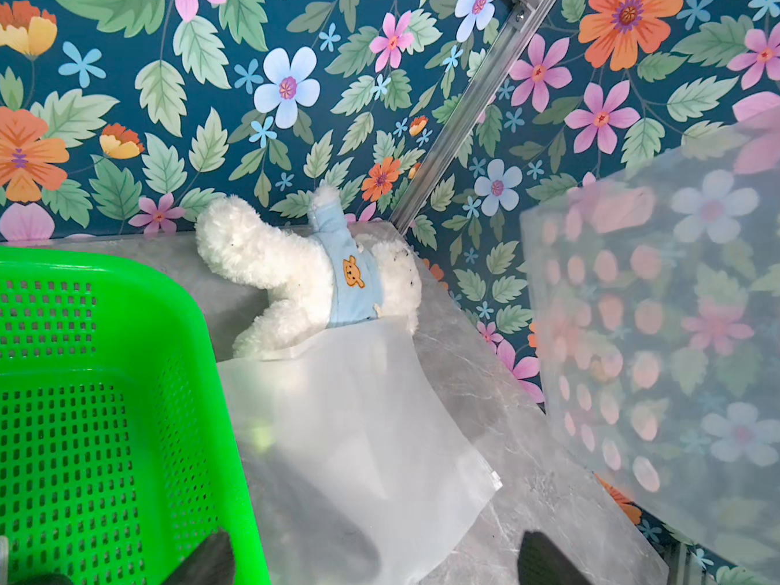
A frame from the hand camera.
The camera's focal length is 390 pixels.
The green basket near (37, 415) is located 13 inches from the end effector's fingertips.
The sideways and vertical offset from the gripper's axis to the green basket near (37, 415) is 10 inches left and 4 inches down.
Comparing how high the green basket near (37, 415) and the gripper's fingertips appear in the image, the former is higher.
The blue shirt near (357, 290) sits 15 inches from the gripper's fingertips.
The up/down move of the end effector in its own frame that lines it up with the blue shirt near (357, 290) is 3 inches down.
